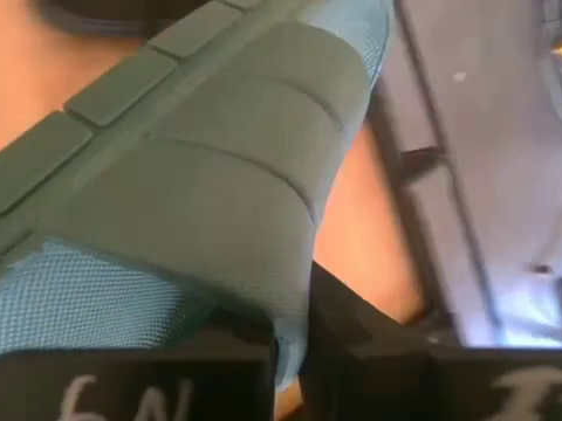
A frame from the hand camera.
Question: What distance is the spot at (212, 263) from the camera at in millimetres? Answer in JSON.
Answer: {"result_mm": 76}

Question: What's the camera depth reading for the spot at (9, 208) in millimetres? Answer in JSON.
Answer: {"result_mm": 76}

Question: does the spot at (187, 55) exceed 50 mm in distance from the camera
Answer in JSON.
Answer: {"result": true}

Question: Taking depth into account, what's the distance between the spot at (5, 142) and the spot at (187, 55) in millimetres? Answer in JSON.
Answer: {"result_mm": 219}

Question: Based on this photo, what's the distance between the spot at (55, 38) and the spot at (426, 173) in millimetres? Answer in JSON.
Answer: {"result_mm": 400}

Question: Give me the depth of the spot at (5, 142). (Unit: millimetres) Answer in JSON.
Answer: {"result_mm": 249}

